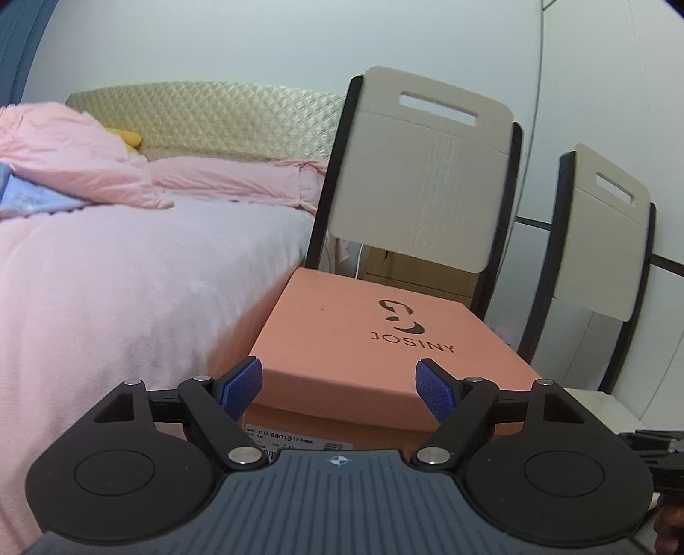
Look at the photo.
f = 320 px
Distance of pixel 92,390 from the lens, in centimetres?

11.8 cm

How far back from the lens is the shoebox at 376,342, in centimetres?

30.6 cm

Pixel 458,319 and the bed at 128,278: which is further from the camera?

pixel 458,319

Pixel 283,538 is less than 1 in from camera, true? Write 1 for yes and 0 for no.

0

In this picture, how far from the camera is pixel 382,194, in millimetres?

528 mm

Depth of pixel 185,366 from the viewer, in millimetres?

192 mm

